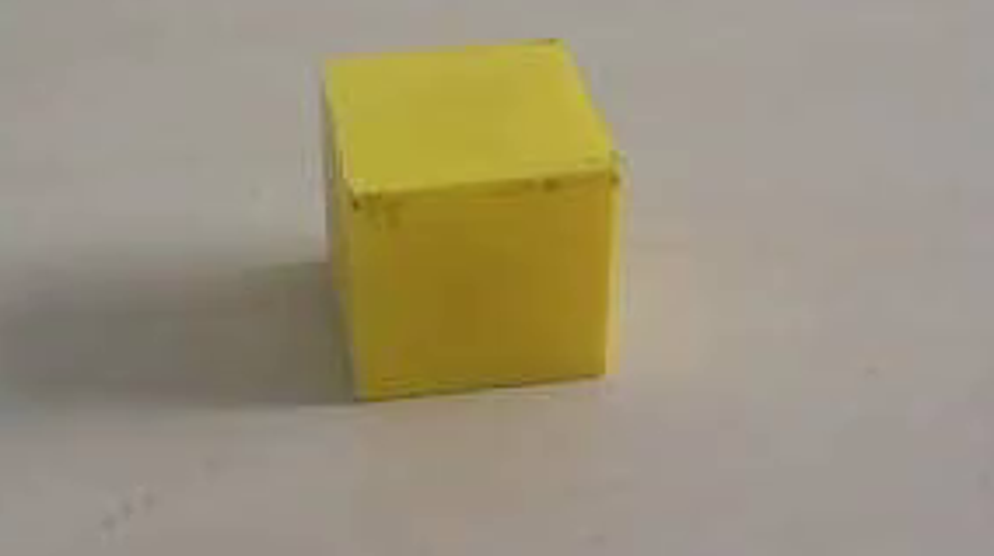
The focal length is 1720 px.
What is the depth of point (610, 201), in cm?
37.7
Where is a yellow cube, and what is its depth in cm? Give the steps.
Position in the image: (474, 162)
Endpoints: (461, 51), (489, 386)
Apparent span = sqrt((489 - 461)^2 + (386 - 51)^2) = 336 px
Actual span ≈ 8.0 cm
Distance = focal length * actual span / apparent span = 1720 * 8.0 / 336 = 41.0 cm
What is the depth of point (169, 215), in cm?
47.2
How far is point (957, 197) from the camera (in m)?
0.458
